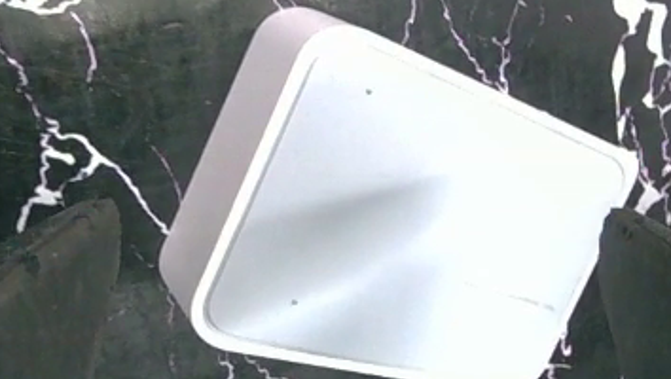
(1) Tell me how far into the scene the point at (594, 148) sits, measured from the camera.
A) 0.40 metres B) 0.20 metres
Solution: B)
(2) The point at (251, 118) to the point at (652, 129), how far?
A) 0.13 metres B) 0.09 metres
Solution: A)
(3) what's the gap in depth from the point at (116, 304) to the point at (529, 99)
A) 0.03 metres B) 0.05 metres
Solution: A)
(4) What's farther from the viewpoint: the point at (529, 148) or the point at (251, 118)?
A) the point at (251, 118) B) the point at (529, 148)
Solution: B)
